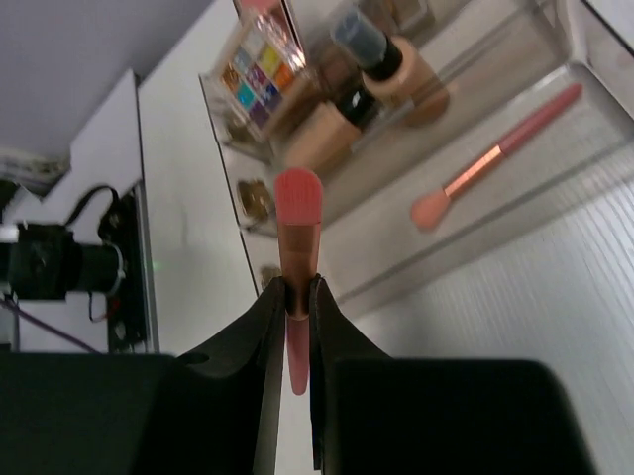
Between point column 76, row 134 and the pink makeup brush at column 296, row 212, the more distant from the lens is point column 76, row 134.
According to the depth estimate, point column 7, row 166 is 676 mm from the camera.
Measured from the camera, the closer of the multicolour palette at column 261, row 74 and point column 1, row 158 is the multicolour palette at column 261, row 74.
